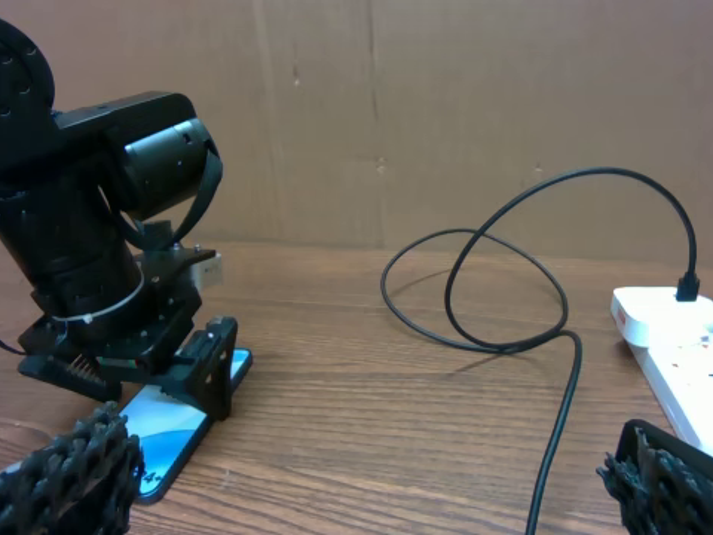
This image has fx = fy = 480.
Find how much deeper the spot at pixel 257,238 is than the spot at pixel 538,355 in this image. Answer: Approximately 30.8 centimetres
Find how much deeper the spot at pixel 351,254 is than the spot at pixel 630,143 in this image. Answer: Approximately 12.8 centimetres
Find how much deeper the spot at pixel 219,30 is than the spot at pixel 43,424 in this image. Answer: Approximately 21.2 centimetres
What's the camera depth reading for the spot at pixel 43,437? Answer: Approximately 37.6 centimetres
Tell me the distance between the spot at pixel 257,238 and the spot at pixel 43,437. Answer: Approximately 39.3 centimetres
